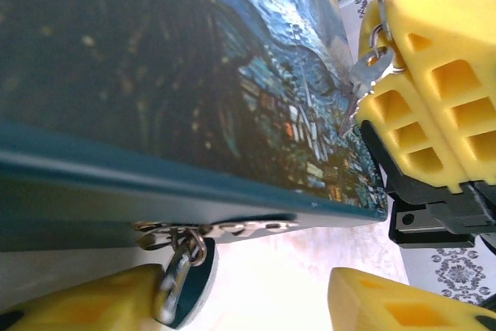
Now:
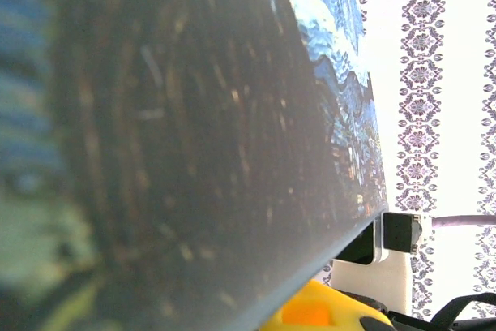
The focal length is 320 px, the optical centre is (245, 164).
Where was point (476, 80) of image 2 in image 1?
out of view
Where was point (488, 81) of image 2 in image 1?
out of view
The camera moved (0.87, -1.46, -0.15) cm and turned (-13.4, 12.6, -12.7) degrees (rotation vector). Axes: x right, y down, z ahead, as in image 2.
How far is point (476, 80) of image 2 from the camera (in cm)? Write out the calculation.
Match in image 1: out of view, so can't triangulate
Depth by eye ≈ 56.0 cm
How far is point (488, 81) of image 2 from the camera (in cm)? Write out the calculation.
Match in image 1: out of view, so can't triangulate
Depth by eye ≈ 55.4 cm
